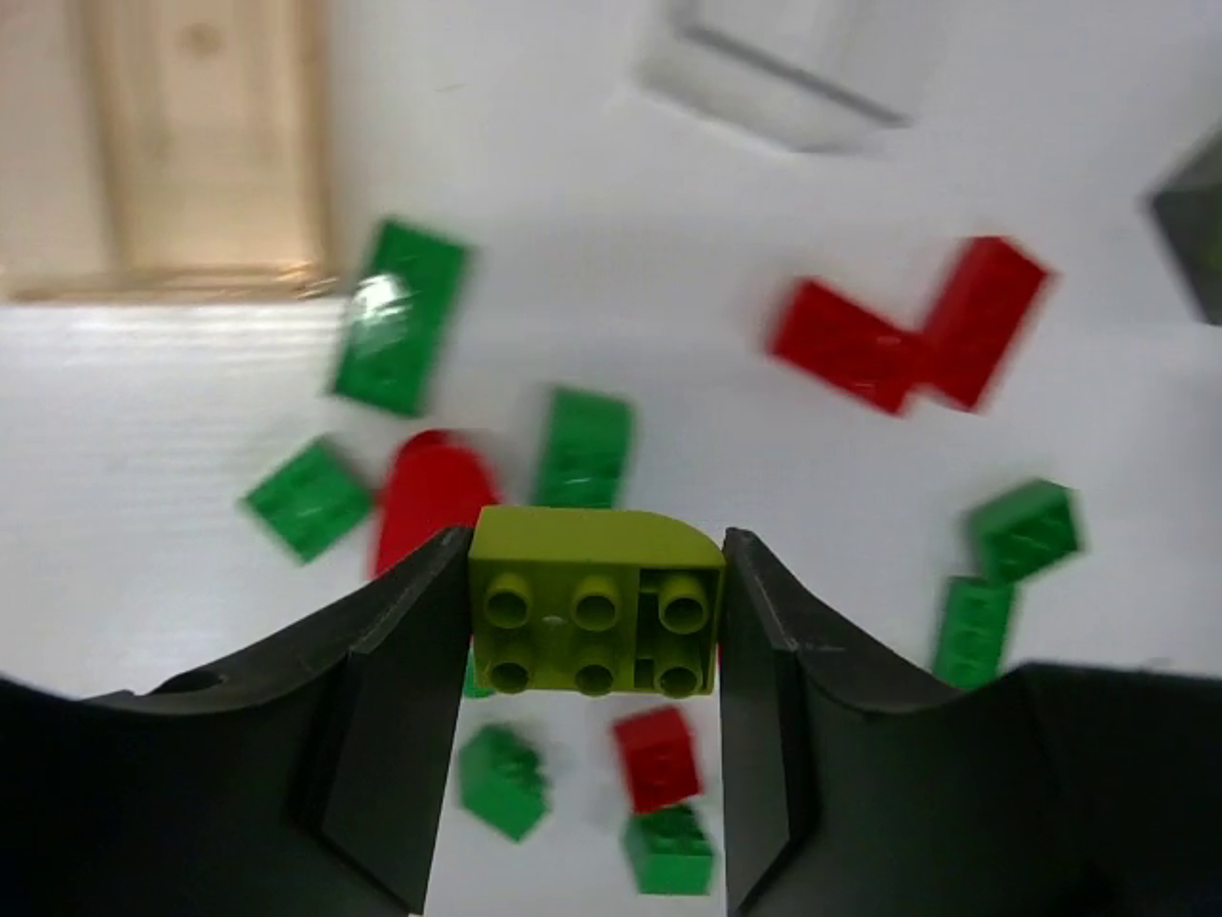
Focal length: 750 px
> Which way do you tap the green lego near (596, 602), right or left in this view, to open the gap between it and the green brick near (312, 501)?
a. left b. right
b.
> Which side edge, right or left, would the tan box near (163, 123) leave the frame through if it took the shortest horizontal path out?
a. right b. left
b.
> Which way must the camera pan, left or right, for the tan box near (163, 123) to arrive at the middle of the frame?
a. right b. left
b.
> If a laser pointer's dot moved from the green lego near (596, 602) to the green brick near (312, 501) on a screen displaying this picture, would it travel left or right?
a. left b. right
a.
